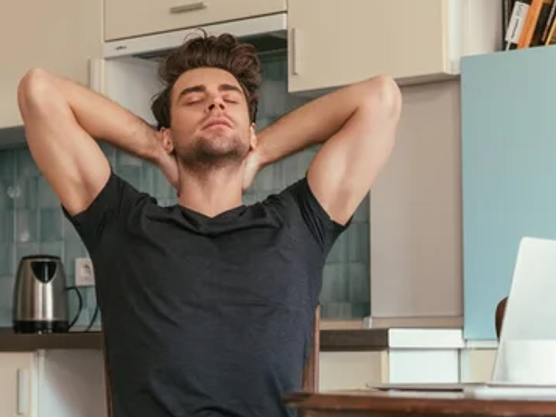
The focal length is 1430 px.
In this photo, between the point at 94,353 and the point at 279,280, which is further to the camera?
the point at 94,353

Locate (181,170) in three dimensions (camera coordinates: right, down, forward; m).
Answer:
(-0.18, -0.07, 2.63)

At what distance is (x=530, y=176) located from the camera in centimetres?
329

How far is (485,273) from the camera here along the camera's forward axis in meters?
3.33

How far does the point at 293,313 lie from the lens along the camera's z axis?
8.04 ft

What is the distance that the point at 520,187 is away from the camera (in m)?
3.31

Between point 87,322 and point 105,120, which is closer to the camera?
point 105,120

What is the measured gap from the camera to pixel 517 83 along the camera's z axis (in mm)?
3321

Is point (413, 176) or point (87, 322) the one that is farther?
point (87, 322)

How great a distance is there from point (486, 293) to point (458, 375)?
0.20 m

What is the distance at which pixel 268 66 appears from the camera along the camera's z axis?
405 cm

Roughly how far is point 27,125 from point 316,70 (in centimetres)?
109

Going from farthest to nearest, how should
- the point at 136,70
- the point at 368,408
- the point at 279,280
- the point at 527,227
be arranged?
1. the point at 136,70
2. the point at 527,227
3. the point at 279,280
4. the point at 368,408

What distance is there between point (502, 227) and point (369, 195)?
46cm

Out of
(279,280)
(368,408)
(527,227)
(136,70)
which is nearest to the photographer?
(368,408)

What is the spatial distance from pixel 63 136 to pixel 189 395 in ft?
1.87

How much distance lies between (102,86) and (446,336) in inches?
52.1

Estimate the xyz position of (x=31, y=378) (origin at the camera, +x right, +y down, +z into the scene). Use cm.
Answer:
(-62, 43, 359)

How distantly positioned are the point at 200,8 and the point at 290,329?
5.09 feet

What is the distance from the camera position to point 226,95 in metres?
2.61

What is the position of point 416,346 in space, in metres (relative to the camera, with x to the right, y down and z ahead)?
(0.30, 0.30, 3.11)

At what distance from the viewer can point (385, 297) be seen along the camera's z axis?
3.56m

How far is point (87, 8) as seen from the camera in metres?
4.05
